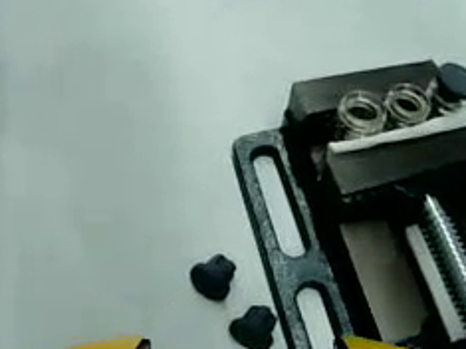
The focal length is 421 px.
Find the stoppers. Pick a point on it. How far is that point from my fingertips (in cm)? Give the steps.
Where the fingertips would meet: pixel (242, 334), depth ≈ 12.5 cm
Stoppers: pixel (209, 276), depth ≈ 16.9 cm
Ahead = object depth − fingertip depth = 16.9 − 12.5 = 4.4 cm
Right of the fingertips ≈ -1.3 cm
Down from the fingertips ≈ -0.6 cm
Total distance = √(ahead² + right² + down²) = √(4.4² + (-1.3)² + (-0.6)²) = 4.6 cm
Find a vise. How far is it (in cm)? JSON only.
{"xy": [270, 205], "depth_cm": 20.0}
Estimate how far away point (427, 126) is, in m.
0.166
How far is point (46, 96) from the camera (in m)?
0.249
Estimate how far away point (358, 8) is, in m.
0.292
